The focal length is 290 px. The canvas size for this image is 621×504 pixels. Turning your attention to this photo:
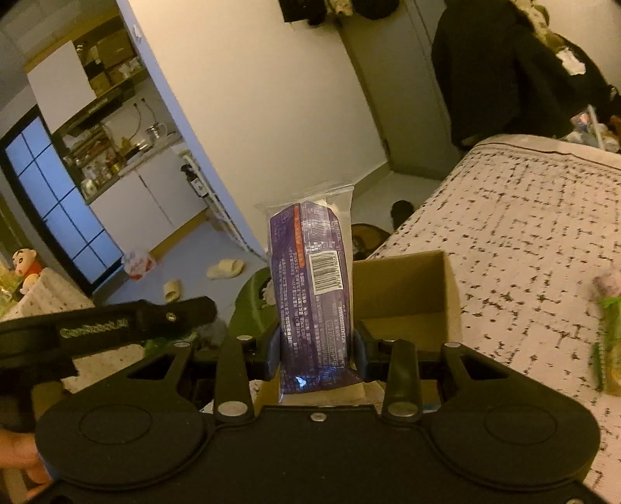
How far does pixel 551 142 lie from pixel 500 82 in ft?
0.550

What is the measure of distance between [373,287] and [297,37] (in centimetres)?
134.7

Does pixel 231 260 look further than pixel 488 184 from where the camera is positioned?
Yes

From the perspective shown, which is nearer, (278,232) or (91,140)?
(278,232)

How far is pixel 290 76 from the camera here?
1.162 meters

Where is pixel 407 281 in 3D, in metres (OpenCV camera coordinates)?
(0.093, 0.026, 0.291)

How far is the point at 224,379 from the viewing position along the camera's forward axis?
0.222 ft

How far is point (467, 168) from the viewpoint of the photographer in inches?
19.65

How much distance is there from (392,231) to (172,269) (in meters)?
1.483

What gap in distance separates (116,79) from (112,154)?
2.225 feet

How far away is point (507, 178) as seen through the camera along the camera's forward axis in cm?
42.6

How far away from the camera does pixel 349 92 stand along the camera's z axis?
1.358m

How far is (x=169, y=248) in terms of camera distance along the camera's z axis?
215.5 centimetres

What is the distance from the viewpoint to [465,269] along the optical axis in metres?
0.349

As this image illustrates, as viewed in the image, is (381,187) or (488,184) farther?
(381,187)

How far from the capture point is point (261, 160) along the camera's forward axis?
122.9 centimetres

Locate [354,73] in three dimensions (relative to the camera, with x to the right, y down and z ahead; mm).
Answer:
(196, -984, 1334)

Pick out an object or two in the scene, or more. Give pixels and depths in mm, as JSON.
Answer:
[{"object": "patterned cover", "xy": [523, 232], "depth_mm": 338}, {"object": "upright purple snack packet", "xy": [312, 287], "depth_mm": 124}]
